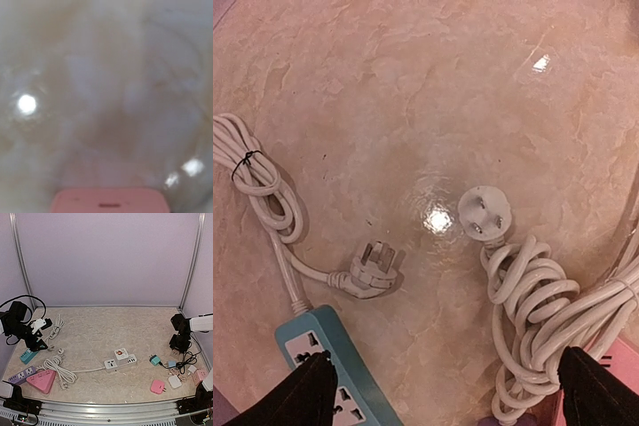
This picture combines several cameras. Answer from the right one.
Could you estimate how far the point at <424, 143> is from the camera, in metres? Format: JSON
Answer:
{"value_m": 0.25}
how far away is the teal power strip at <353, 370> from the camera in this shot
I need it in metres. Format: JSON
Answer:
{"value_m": 0.22}
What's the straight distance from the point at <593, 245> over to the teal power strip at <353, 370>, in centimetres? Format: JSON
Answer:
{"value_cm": 21}
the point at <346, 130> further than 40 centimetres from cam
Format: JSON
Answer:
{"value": false}
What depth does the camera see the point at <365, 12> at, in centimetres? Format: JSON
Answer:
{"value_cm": 27}
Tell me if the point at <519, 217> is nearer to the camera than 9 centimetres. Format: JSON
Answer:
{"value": false}
